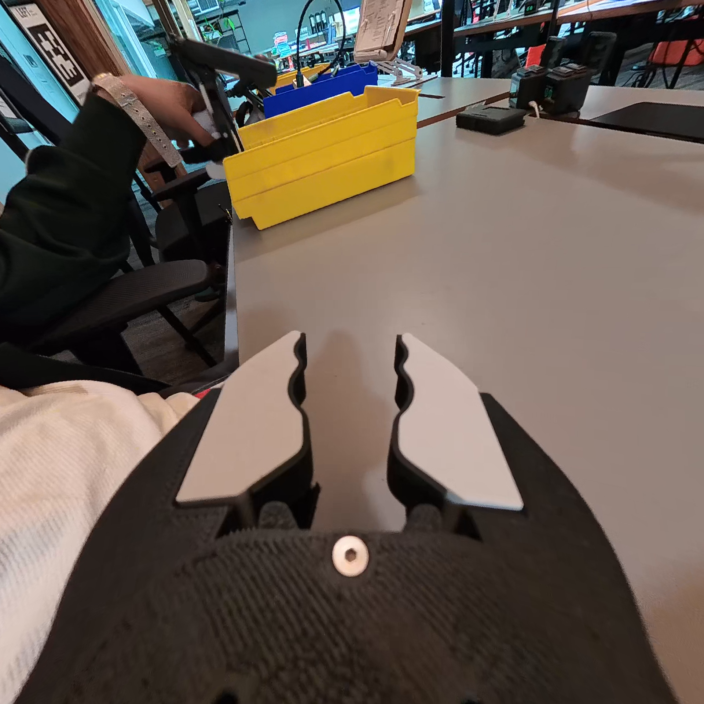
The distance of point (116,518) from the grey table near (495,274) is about 30 centimetres.
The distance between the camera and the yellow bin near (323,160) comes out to 41 centimetres.
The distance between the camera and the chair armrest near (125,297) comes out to 34 centimetres.
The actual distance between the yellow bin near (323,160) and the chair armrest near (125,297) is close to 31 centimetres.
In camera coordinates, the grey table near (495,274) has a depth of 27 centimetres.
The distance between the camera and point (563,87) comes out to 49 centimetres.
